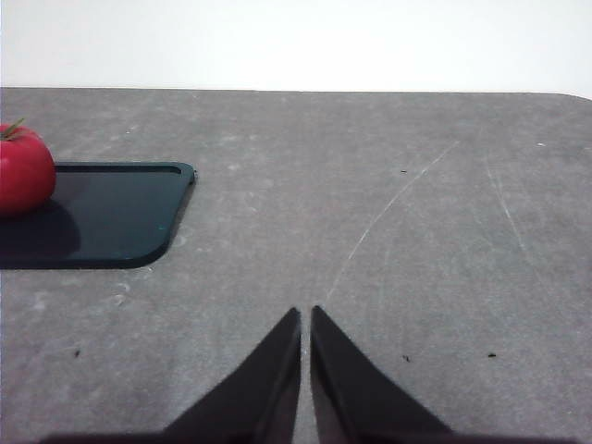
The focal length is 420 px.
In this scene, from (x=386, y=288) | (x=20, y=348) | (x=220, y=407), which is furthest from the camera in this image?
(x=386, y=288)

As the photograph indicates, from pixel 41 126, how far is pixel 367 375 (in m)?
0.596

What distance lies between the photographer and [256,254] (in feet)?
1.090

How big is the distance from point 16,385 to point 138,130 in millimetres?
375

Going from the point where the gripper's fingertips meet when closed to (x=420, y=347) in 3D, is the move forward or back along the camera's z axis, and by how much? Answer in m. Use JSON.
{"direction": "forward", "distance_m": 0.136}

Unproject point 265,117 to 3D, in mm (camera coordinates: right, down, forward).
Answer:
(-53, -148, 595)

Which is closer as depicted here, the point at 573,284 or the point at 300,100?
the point at 573,284

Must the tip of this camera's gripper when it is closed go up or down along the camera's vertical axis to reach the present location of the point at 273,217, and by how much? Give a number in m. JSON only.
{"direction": "up", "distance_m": 0.032}

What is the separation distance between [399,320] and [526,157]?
1.095 ft

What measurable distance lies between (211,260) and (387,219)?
0.528 feet

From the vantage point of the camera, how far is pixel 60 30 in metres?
0.642

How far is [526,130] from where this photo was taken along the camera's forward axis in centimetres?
57.2

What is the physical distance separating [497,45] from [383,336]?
0.590 metres

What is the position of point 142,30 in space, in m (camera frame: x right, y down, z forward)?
(-0.247, -0.292, 0.645)

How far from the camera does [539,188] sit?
43.6 cm

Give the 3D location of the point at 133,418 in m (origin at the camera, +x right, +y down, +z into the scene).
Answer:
(-0.088, 0.102, 0.216)

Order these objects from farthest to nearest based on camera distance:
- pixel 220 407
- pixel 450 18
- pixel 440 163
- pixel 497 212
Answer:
1. pixel 450 18
2. pixel 440 163
3. pixel 497 212
4. pixel 220 407

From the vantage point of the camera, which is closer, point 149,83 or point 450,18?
point 450,18

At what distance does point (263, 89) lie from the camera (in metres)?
0.696

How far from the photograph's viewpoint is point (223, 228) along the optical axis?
362 mm

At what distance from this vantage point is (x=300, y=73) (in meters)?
0.683

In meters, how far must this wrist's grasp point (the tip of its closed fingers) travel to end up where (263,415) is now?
0.053

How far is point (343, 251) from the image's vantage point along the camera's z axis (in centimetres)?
33.9

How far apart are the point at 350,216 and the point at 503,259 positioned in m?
0.131

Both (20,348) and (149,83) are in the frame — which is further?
(149,83)

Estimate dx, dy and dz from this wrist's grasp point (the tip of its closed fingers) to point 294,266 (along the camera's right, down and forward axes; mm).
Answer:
(-8, 6, 198)

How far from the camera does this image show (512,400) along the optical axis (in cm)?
23.0
